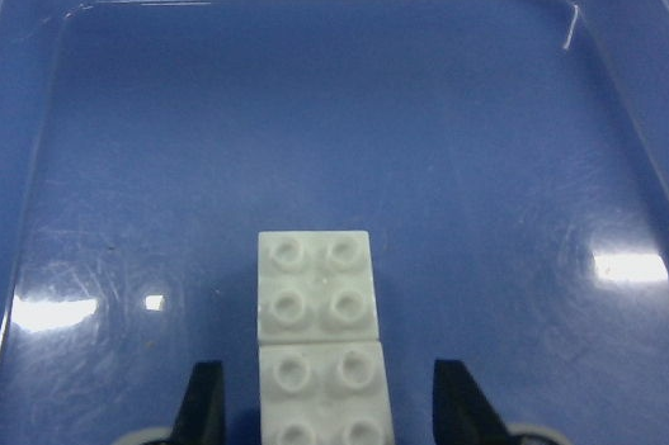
### In the end effector frame, what up/down move lines me up with the tray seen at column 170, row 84?
(A) 8.6 cm down
(B) 8.6 cm up
(B) 8.6 cm up

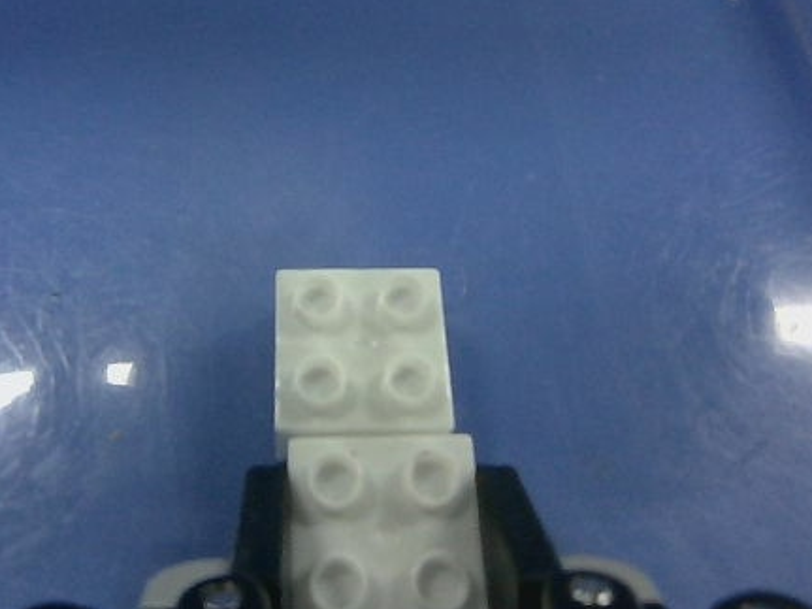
### In the end effector frame, what up/down move lines me up with the tray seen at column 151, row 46?
(A) 9.1 cm up
(B) 9.1 cm down
(A) 9.1 cm up

